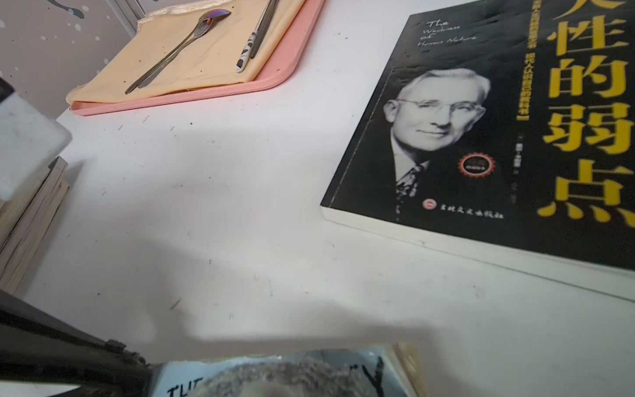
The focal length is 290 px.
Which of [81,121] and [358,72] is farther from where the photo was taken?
[81,121]

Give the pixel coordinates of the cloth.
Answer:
(337,387)

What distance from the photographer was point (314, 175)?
0.203m

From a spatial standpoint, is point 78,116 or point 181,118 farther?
point 78,116

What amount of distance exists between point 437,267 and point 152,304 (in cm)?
16.9

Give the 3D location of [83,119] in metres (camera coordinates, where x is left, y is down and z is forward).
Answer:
(0.362, -0.113, 0.403)

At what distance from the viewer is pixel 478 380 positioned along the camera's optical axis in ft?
0.415

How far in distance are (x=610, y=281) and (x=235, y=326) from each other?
0.159 m

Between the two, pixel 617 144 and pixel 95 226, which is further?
pixel 95 226

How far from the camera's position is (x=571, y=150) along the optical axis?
0.154 meters

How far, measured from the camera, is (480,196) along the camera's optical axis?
0.497 ft

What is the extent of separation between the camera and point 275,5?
0.353m

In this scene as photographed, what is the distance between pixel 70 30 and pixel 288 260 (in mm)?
658

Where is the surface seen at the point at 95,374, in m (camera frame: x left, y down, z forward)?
(0.089, 0.065, 0.107)

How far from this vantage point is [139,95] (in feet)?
1.118

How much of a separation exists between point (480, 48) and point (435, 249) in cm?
14.3

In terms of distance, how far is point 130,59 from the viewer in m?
0.448

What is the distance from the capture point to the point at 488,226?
0.467 ft
